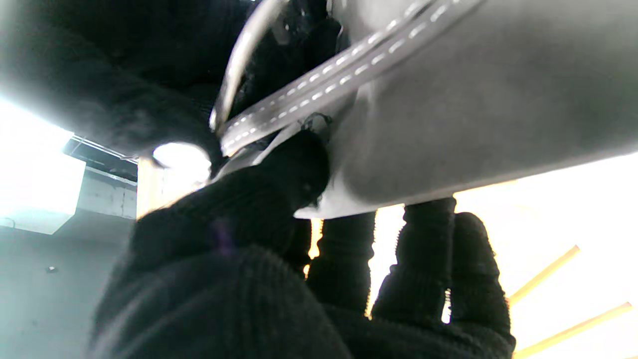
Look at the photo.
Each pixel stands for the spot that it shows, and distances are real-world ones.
Q: How far is pixel (538, 317) to pixel (107, 157)?
A: 10.3 ft.
Q: How far off is pixel (602, 263) from whoever took this picture?
A: 1.2 ft.
Q: What depth does the camera see pixel (107, 157) at?
A: 8.3 ft.
Q: How far off is pixel (72, 344) from whoever took this picture?
A: 5.9 ft.
Q: pixel (87, 153) or pixel (24, 210) nearer to camera
A: Pixel (24, 210).
Q: What's the depth of pixel (538, 317) in this frame?
A: 1.3 ft.
Q: How far is pixel (72, 344) away from pixel (87, 153)?
A: 5.0 ft.
Q: What distance is pixel (518, 292) from the camera at?
A: 1.4 ft.
